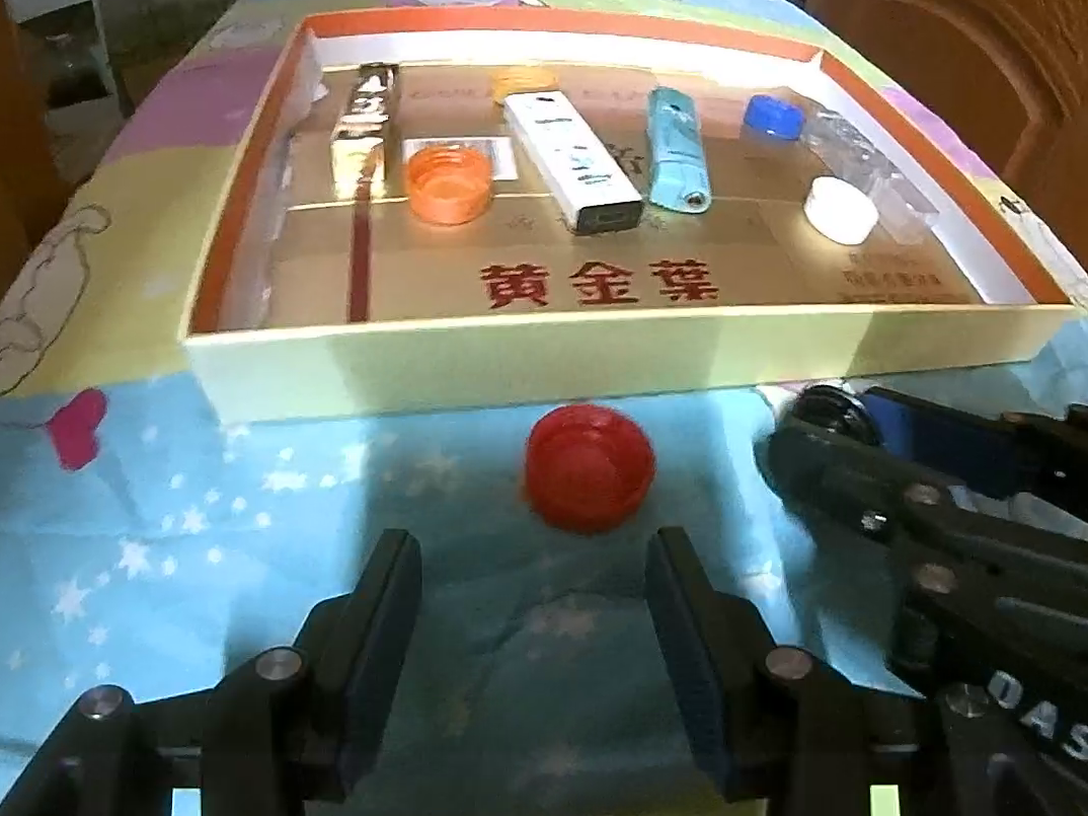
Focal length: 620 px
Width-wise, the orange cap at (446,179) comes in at 0.028 meters.
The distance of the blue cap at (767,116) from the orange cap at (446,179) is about 0.172 meters.
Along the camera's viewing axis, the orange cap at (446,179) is 0.196 meters out.
